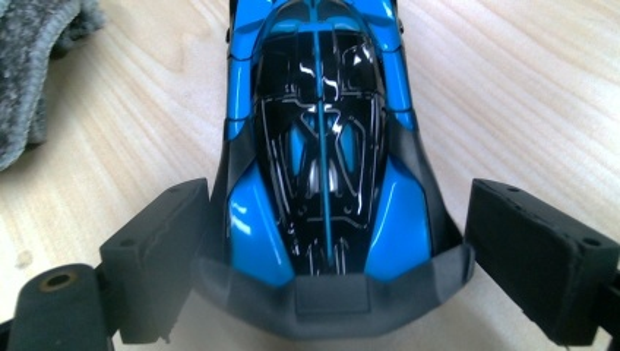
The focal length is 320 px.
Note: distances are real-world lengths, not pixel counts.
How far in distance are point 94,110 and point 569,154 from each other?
0.633ft

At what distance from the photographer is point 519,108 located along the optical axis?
0.128 metres

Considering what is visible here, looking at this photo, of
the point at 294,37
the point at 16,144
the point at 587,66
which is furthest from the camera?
the point at 587,66

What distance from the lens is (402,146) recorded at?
0.262 ft

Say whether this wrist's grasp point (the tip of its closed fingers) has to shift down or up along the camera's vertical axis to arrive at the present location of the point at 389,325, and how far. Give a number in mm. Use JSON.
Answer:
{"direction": "down", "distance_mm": 22}

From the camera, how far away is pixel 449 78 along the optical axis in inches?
5.32

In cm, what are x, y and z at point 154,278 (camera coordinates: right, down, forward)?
(-3.1, 2.1, 6.3)

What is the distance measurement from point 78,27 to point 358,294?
0.171 meters

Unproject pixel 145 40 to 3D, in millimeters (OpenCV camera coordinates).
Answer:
(-79, -65, 152)

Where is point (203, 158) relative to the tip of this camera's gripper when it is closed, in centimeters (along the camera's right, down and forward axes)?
(-5.0, -1.3, 1.2)

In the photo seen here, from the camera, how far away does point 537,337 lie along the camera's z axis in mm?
96

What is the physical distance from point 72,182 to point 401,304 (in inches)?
5.08

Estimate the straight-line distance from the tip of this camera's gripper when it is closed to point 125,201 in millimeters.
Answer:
79

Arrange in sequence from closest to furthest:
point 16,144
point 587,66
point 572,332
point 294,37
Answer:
point 572,332
point 294,37
point 16,144
point 587,66

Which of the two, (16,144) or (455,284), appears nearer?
(455,284)

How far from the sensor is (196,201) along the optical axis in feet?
0.264

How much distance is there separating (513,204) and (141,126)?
134mm

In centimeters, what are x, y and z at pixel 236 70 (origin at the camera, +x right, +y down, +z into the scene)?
(-2.2, -3.2, 9.6)

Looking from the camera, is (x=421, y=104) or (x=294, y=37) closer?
(x=294, y=37)

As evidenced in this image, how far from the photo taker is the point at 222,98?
0.136m

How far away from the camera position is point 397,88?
0.292ft

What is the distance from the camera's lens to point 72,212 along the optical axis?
11.9 cm

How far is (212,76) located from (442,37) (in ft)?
0.345

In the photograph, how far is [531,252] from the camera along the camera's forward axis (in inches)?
2.61

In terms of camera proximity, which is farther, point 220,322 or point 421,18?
point 421,18

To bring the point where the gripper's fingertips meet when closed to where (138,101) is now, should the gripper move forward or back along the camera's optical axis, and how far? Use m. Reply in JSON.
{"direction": "forward", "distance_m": 0.025}

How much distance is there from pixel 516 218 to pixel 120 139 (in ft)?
0.459
